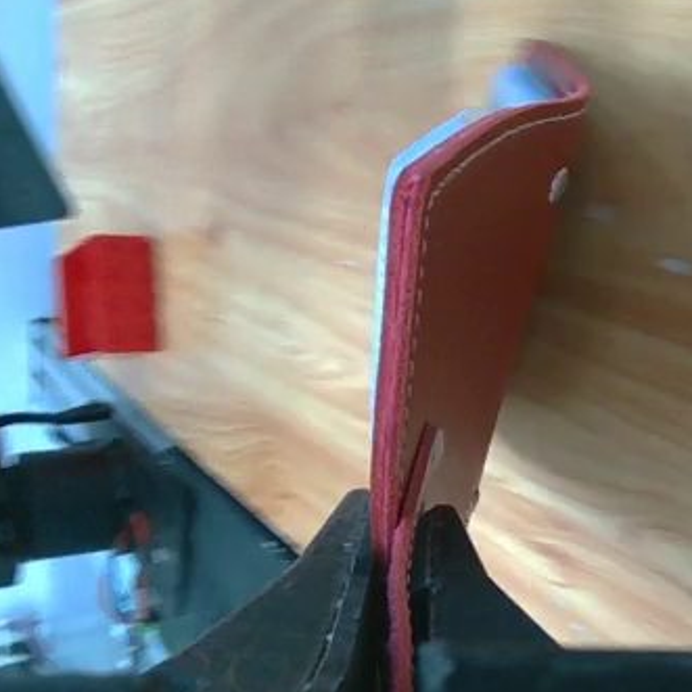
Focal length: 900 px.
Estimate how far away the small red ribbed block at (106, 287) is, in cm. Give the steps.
True span ≈ 6.3 cm
Endpoints: (104, 234), (110, 351)
Apparent span = sqrt((110 - 104)^2 + (351 - 234)^2) = 117 px
Depth = focal length * true span / apparent span = 900 * 6.3 / 117 = 48.5 cm
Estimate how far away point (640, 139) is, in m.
0.200
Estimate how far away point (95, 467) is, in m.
0.514
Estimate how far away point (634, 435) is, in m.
0.208
